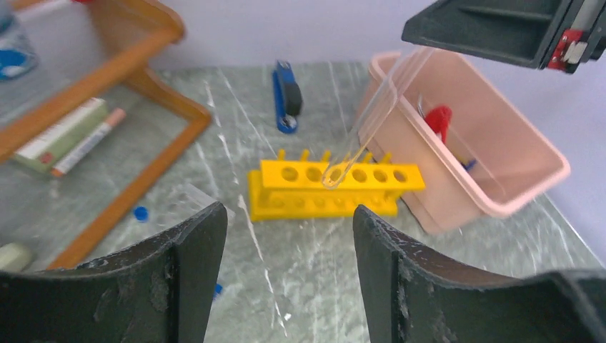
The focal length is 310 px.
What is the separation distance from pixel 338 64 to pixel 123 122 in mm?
444

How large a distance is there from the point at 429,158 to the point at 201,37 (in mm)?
416

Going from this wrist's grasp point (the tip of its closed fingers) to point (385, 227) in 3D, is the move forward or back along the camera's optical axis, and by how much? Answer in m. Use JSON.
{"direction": "back", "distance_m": 0.039}

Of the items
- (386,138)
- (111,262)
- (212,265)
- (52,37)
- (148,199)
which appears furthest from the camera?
(386,138)

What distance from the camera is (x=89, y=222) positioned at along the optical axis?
37.5 centimetres

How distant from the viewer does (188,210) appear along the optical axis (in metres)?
0.416

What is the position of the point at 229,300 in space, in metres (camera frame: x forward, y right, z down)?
(0.371, -0.088, 0.153)

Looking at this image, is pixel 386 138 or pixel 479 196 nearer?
pixel 479 196

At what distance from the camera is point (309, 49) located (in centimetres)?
63.0

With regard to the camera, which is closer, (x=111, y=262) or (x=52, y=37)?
(x=111, y=262)

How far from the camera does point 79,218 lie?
0.375m

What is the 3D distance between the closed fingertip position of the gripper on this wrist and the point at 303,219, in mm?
311

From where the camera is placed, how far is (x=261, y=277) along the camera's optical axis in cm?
39.6

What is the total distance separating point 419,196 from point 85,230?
1.466 feet

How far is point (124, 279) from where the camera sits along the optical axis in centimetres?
6.4

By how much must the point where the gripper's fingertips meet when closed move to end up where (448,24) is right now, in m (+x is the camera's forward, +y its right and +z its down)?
(0.036, 0.095, -0.108)

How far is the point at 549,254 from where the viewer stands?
0.544 meters

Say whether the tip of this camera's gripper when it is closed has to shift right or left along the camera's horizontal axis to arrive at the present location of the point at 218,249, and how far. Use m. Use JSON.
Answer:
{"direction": "left", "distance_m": 0.030}

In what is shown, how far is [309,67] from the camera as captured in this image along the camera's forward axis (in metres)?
0.649

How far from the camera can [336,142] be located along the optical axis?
0.555 metres

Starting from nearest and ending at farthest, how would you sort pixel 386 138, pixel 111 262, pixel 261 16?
1. pixel 111 262
2. pixel 386 138
3. pixel 261 16

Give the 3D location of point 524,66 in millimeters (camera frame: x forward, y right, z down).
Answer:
(166, 121, -58)

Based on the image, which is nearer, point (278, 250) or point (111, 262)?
point (111, 262)

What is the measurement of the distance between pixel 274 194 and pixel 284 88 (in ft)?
0.613

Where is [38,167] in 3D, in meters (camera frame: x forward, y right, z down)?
(0.363, -0.313, -0.007)

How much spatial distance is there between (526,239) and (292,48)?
0.564 metres

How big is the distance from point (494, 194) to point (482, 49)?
1.443ft
